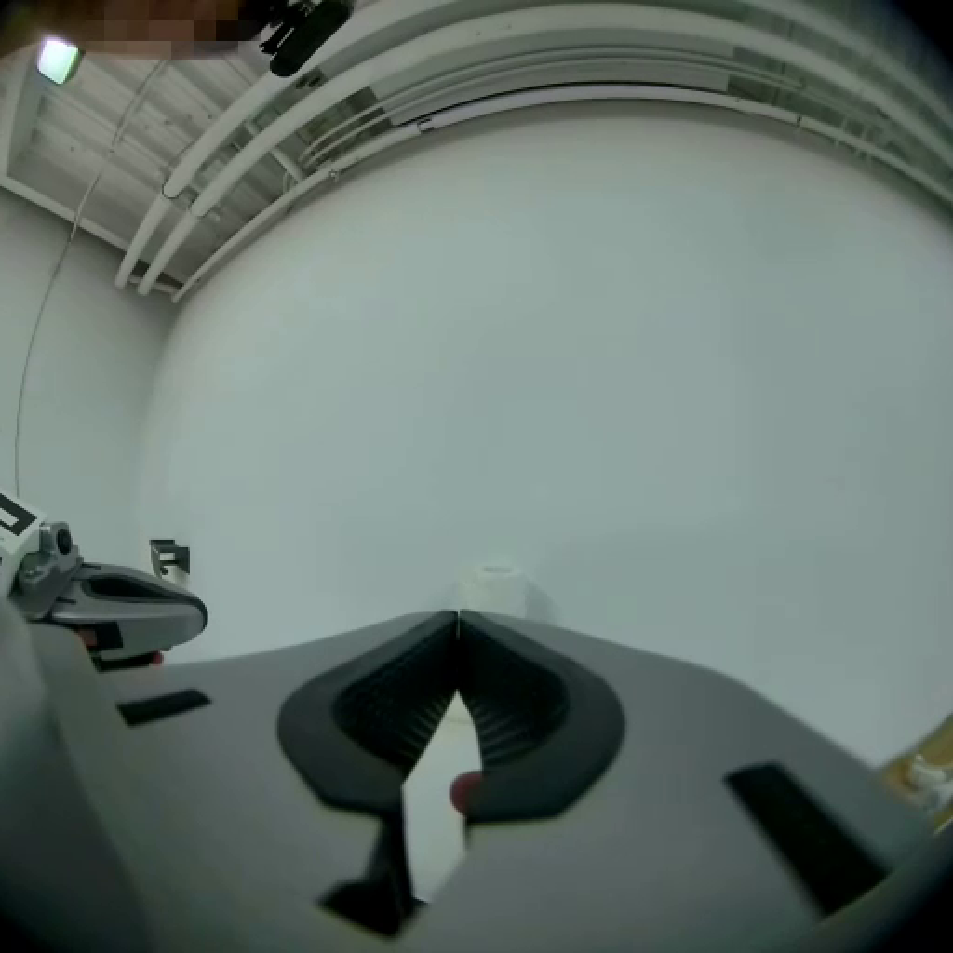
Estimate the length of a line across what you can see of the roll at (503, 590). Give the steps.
Actual span ≈ 9.6 cm
Endpoints: (460, 590), (527, 590)
Apparent span = 527 - 460 = 67 px
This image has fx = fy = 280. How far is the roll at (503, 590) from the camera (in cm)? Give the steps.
Distance = focal length · actual span / apparent span = 280 · 9.6 / 67 = 40.1 cm
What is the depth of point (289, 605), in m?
0.519
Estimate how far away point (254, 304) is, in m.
0.773
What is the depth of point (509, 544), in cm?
38.6
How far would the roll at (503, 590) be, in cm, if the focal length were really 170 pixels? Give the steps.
Distance = focal length · actual span / apparent span = 170 · 9.6 / 67 = 24.4 cm
